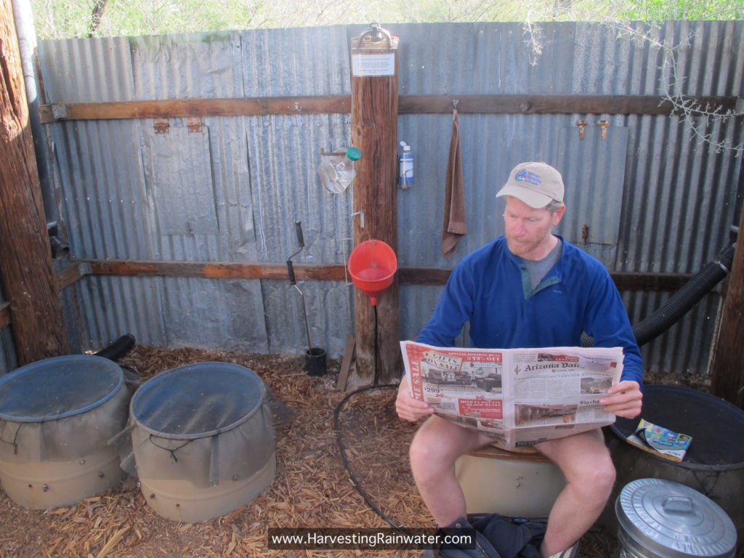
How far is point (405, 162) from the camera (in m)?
4.148
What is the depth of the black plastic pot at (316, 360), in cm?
471.5
